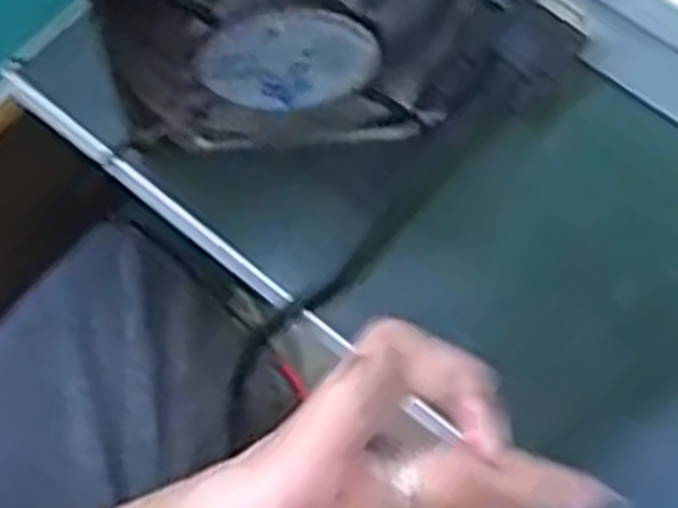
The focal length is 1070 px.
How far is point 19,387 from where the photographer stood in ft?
1.653

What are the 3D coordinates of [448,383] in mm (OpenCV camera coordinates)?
(25, 30, 248)

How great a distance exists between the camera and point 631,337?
0.434m

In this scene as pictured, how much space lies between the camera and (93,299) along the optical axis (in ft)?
1.672

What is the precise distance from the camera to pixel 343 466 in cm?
24.0

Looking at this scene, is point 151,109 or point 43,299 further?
point 43,299

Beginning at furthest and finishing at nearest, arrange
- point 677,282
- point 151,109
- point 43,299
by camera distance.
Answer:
point 43,299 → point 677,282 → point 151,109

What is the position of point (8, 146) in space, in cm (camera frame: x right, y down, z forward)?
(-36.7, -12.0, 117.6)

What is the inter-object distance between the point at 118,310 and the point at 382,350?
285mm

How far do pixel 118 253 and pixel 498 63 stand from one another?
0.214 meters

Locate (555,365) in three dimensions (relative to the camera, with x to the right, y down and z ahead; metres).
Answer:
(0.088, 0.045, 0.440)

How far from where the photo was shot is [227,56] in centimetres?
34.7

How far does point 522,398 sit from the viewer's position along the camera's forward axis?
44.5cm

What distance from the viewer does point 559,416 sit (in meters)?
0.442

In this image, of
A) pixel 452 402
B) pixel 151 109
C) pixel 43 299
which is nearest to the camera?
pixel 452 402

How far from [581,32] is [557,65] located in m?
0.018

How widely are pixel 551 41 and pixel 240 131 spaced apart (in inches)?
4.84

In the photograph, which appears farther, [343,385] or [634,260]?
[634,260]

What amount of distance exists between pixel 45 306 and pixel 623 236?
0.876 ft

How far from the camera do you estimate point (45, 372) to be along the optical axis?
505 mm

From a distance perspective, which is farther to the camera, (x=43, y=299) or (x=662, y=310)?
(x=43, y=299)

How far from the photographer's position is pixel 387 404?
249mm
